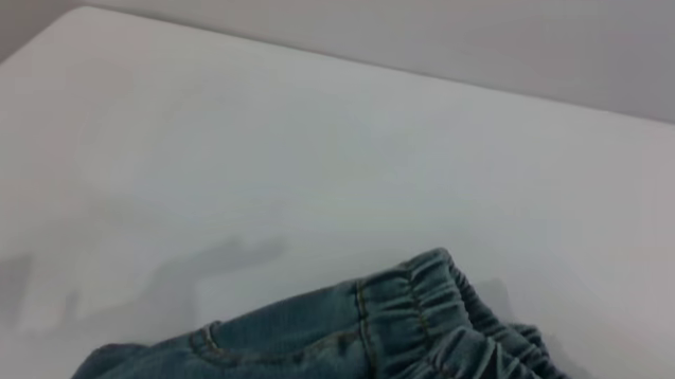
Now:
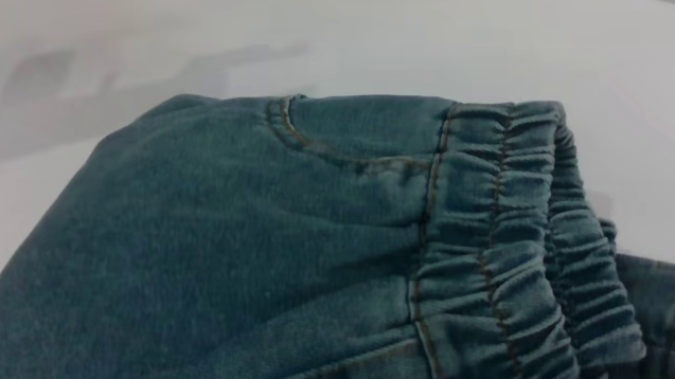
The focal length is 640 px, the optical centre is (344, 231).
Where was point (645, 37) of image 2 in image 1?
[605, 168]
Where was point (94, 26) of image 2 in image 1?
[21, 221]
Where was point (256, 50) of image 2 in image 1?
[197, 230]
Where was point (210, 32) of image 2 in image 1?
[144, 211]
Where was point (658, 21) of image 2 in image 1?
[615, 144]
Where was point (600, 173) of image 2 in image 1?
[591, 369]
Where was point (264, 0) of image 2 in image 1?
[195, 160]
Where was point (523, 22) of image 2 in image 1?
[471, 161]
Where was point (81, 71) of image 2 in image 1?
[14, 285]
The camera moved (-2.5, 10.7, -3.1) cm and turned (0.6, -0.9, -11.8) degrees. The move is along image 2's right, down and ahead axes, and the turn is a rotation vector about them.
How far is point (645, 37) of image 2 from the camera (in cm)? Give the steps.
In image 1: (605, 168)
Lens distortion: small
Corrected for the turn = (605, 168) rotated by (-0.6, 0.9, 11.8) degrees = (623, 230)
Shift in y = 230 - 37 = 193 px
Pixels from centre = 230 - 231 = -1 px
Depth = (focal length * move down - pixels from centre * move ahead) / shift = (640 * 10.7 - (-1) * (-3.1)) / 193 = (6848 - 3.1) / 193 = 6844.9 / 193 = 35.5 cm
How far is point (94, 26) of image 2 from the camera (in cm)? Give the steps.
In image 1: (21, 221)
Lens distortion: small
Corrected for the turn = (21, 221) rotated by (-0.6, 0.9, 11.8) degrees = (42, 163)
Shift in y = 163 - 26 = 137 px
Pixels from centre = 163 - 231 = -68 px
Depth = (focal length * move down - pixels from centre * move ahead) / shift = (640 * 10.7 - (-68) * (-3.1)) / 137 = (6848 - 210.8) / 137 = 6637.2 / 137 = 48.4 cm
